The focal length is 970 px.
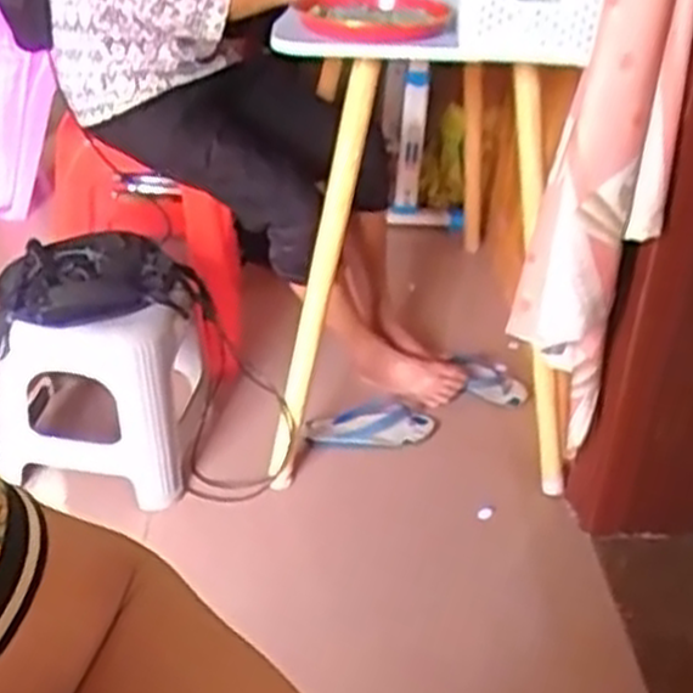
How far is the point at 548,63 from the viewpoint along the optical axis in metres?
1.254

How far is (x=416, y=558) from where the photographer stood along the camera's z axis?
1656mm

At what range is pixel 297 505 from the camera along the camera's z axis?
1687mm

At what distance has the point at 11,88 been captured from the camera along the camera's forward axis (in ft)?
7.383

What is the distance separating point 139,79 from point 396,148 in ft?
3.398

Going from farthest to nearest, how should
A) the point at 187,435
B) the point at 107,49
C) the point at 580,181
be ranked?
the point at 187,435 → the point at 107,49 → the point at 580,181

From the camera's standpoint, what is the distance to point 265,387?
1.590m

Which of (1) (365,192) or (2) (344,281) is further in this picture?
(1) (365,192)

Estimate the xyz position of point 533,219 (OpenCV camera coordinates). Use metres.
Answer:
(0.286, -0.195, 1.497)

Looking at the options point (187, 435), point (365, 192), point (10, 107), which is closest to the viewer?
point (187, 435)

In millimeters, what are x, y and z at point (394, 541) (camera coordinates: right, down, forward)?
(82, 335, 1665)

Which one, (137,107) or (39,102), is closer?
(137,107)

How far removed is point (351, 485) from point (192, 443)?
0.291 metres

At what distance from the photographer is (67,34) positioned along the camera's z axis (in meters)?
1.541

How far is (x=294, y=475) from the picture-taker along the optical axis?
1.667 m

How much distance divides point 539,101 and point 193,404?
781mm

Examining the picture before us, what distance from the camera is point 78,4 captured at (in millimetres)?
1526

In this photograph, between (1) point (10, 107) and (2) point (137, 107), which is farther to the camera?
(1) point (10, 107)

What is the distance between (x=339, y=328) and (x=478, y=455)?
0.349m

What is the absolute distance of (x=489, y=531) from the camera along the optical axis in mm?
1655

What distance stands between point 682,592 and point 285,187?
91.1 centimetres

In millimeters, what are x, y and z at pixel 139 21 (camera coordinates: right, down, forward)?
(-316, -495, 1470)

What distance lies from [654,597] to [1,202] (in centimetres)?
175.9
